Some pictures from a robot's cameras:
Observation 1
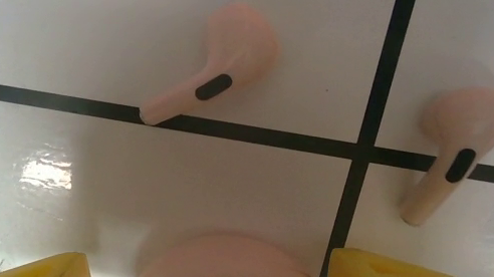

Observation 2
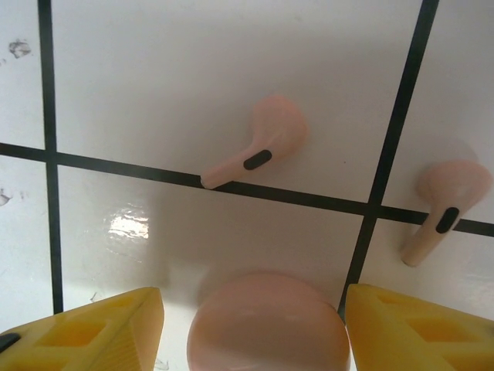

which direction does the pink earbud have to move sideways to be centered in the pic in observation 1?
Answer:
Left
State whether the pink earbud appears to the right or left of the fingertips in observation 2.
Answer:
Right
